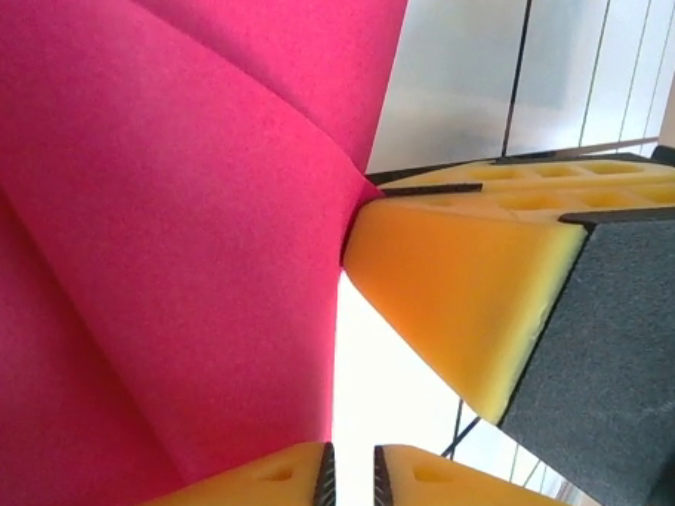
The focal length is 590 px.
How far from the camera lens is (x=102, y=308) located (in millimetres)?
72

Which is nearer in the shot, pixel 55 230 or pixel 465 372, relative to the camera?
pixel 55 230

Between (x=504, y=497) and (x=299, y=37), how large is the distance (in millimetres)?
71

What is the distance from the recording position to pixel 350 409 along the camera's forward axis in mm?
135

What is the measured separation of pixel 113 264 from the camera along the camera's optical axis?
2.81 inches

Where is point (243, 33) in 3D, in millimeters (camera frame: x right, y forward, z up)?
(-13, 81, 30)

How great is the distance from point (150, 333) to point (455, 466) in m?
0.046

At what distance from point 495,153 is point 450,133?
3.4cm

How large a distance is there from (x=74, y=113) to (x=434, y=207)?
0.187 feet

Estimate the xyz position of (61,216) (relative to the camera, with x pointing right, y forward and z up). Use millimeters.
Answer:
(-30, 65, 4)

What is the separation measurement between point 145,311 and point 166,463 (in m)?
0.027

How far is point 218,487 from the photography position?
7.5cm

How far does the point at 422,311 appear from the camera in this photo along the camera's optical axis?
0.098m

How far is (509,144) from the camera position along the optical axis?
182mm

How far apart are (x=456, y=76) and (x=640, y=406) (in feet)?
0.274

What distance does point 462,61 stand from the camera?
13.9 centimetres

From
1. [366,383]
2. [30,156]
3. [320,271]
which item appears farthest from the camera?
[366,383]

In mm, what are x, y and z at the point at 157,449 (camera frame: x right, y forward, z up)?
(-26, 86, -29)

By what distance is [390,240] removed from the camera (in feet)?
0.335

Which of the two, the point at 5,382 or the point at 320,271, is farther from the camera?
the point at 320,271

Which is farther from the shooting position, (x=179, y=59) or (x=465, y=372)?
(x=465, y=372)

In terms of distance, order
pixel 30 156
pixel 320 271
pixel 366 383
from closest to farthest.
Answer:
1. pixel 30 156
2. pixel 320 271
3. pixel 366 383

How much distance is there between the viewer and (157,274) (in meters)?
0.077
